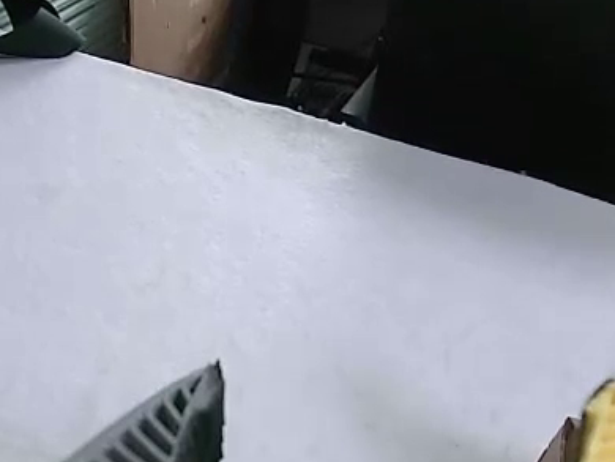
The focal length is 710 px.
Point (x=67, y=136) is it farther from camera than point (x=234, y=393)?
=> yes
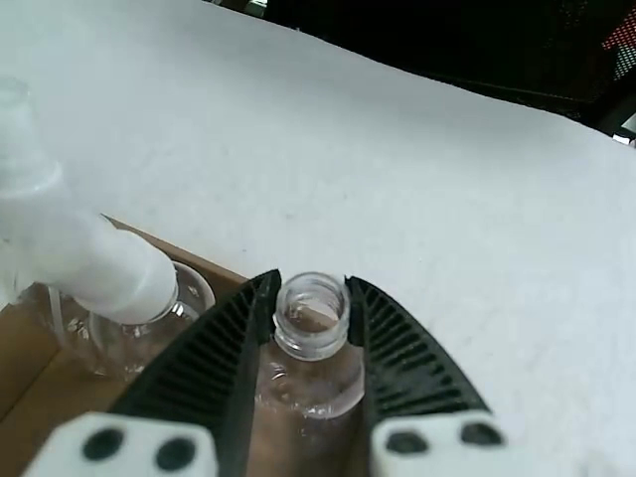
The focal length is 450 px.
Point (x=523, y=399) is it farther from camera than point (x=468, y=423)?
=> yes
